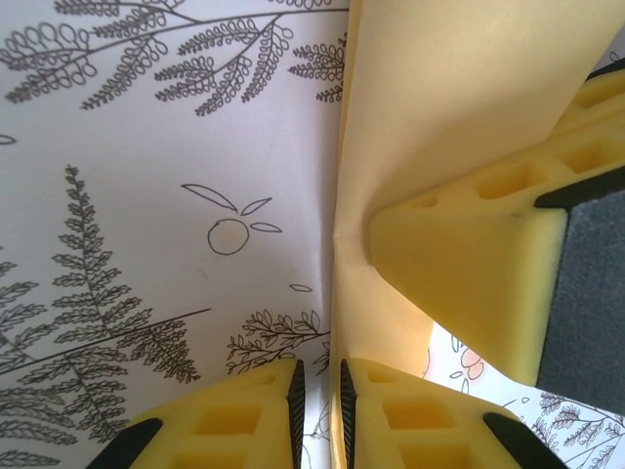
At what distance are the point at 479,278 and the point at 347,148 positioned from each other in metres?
0.04

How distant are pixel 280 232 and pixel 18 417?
61mm

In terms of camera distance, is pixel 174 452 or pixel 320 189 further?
pixel 320 189

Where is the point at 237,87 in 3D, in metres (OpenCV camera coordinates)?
(-0.015, -0.029, 0.075)

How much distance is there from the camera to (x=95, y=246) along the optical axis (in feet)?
0.23

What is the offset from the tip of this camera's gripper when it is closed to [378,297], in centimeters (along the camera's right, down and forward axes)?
(1.4, -1.9, 0.1)

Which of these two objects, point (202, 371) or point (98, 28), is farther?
point (202, 371)

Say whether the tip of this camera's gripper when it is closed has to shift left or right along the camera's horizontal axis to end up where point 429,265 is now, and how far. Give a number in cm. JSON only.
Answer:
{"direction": "right", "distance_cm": 2.0}

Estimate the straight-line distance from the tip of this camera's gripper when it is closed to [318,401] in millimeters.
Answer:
10

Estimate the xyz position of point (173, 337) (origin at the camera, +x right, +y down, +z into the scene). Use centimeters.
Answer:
(-3.0, 2.2, 8.0)

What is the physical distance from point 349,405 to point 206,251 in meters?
0.04

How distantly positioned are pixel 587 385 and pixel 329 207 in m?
0.06

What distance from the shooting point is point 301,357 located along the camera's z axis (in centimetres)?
9.4

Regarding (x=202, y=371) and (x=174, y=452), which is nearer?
(x=174, y=452)

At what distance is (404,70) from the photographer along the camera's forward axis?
6.8 centimetres

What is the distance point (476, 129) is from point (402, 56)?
19 millimetres

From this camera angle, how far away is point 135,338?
0.251ft

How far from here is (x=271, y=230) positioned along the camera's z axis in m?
0.08

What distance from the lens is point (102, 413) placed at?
77mm

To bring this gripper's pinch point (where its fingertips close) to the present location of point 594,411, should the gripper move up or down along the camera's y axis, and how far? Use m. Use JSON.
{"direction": "down", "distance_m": 0.041}

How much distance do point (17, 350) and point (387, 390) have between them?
68mm

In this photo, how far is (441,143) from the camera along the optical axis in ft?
0.24

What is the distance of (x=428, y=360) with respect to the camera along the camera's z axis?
112 millimetres

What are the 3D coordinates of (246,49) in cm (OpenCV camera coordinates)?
(-1.4, -3.6, 7.4)

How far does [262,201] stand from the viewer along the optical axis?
0.268 ft
